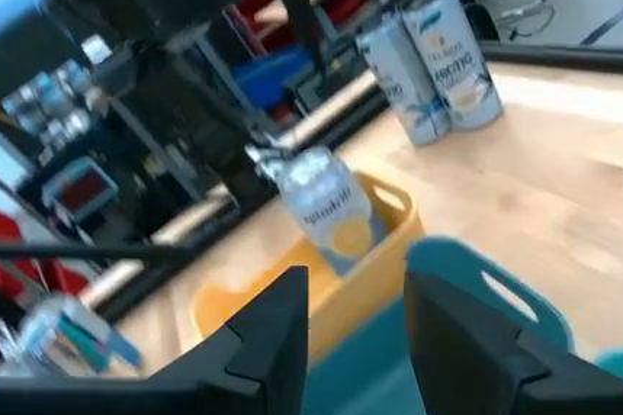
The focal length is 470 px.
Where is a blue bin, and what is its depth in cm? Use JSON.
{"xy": [260, 77], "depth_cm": 288.0}
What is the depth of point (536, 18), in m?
2.672
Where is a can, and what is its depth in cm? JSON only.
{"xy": [434, 13], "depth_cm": 46.6}
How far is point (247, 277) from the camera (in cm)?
57.3
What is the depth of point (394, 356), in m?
0.347
